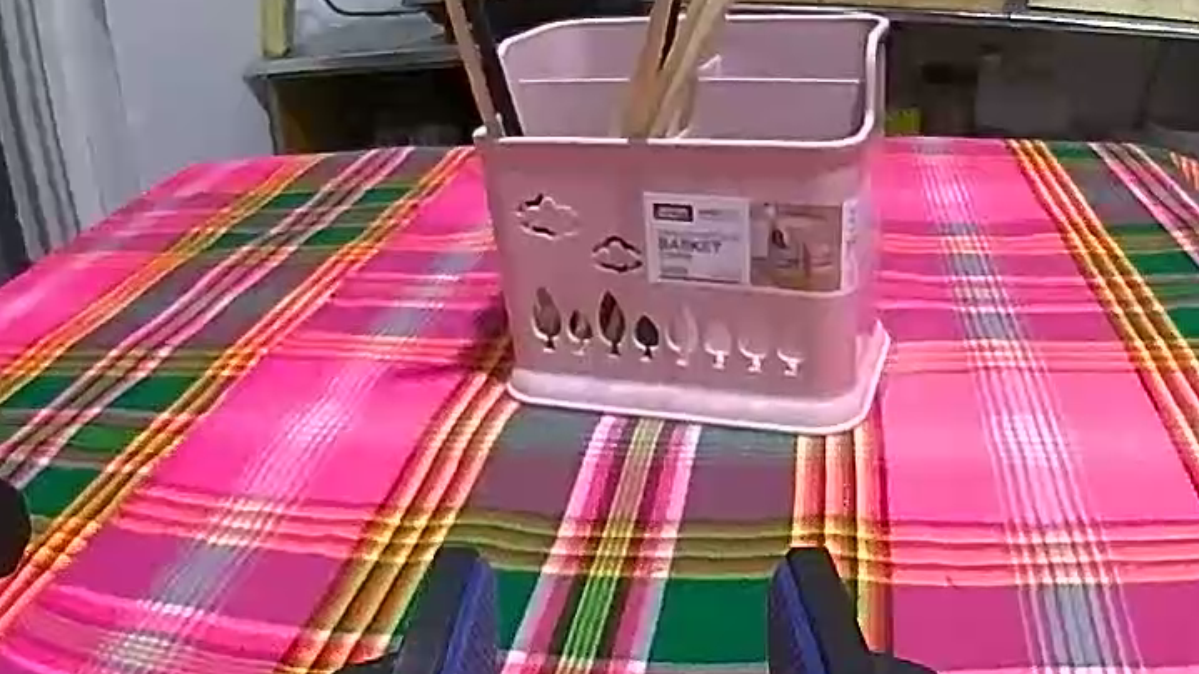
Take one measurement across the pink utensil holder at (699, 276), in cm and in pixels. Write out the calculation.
Actual size: about 14.3 cm
Edges: (492, 222), (874, 222)
Apparent size = 874 - 492 = 382 px
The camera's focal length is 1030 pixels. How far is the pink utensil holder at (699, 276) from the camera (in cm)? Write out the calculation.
Depth = focal length * actual size / apparent size = 1030 * 14.3 / 382 = 38.6 cm
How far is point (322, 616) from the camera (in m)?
0.298
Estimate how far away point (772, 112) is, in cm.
37.8
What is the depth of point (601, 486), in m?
0.354
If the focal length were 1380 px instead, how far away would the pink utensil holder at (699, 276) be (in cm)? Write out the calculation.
Depth = focal length * actual size / apparent size = 1380 * 14.3 / 382 = 51.7 cm
